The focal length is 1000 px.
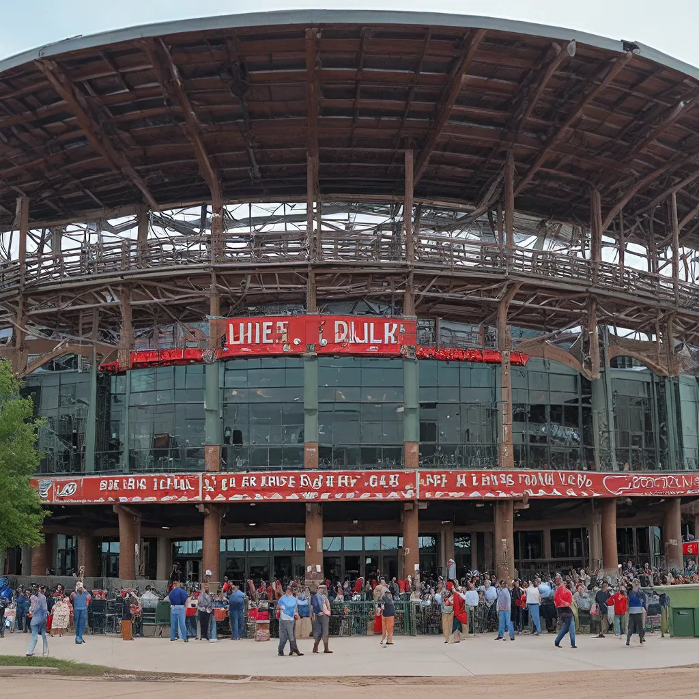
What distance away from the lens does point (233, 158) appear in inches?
1725

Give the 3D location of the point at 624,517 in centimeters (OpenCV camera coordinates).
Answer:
(1332, 810, 4853)

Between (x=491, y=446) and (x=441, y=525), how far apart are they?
6674 mm

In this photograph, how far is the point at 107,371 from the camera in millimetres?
43375

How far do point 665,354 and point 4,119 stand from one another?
3054cm

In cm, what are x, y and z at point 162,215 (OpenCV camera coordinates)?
(-887, -638, 4772)

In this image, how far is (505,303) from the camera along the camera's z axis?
138ft

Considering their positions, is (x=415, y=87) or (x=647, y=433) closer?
(x=415, y=87)

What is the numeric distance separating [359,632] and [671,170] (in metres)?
26.3

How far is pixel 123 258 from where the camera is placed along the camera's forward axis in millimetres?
41656

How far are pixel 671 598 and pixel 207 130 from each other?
25630 millimetres

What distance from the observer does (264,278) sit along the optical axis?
43.4 metres

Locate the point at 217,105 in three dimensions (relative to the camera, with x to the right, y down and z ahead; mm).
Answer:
(-5201, -9610, 39531)

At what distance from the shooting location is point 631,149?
140 feet

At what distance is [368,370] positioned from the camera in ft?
136

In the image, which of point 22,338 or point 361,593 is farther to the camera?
point 22,338

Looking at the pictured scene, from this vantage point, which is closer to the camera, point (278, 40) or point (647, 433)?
point (278, 40)

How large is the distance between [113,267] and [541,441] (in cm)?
1992

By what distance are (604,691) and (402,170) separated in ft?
102

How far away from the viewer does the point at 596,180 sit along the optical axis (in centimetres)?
4584

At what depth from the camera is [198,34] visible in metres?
35.3
